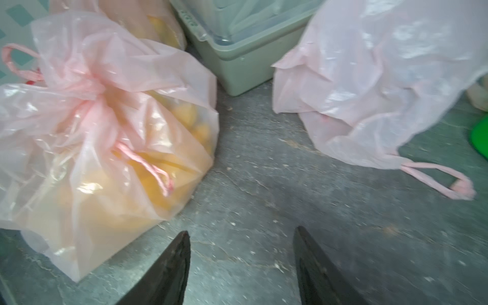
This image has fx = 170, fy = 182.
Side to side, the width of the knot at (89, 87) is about 0.016 metres.
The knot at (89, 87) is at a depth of 0.136 metres.
